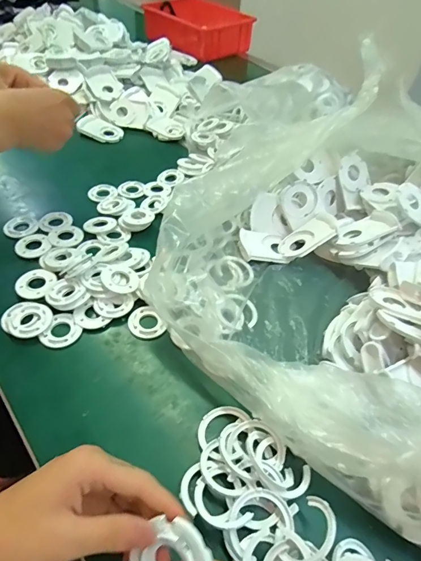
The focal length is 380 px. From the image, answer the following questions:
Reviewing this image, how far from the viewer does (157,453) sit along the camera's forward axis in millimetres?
342

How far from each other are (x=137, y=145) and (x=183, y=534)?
0.668m

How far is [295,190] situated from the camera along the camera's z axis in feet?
1.786

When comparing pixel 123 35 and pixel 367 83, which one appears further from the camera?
pixel 123 35

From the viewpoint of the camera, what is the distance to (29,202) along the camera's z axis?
0.584 metres

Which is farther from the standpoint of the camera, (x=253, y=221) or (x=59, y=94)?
(x=253, y=221)

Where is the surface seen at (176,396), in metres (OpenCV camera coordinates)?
(-0.034, 0.116, 0.384)

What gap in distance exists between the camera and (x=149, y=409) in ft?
1.222

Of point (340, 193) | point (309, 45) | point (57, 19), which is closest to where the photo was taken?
point (340, 193)

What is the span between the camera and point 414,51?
1441 mm

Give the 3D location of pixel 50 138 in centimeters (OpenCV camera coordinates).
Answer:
(-18.8, -16.7, 44.8)

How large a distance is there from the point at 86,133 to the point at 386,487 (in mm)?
723

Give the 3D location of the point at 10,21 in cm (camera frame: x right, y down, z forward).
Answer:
(-50.3, -65.0, 96.1)

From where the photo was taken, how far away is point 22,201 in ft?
1.912

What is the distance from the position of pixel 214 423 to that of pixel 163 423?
0.048 meters

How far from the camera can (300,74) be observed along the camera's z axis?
2.518ft

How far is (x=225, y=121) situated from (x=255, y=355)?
20.93 inches

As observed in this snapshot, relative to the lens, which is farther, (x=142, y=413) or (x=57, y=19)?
(x=57, y=19)

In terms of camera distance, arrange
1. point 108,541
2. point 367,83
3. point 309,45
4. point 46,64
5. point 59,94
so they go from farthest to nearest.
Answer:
point 309,45 > point 46,64 > point 367,83 > point 59,94 > point 108,541

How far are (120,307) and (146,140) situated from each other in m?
0.442

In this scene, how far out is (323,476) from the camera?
324mm

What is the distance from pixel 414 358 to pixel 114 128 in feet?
2.187

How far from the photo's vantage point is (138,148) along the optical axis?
737 mm
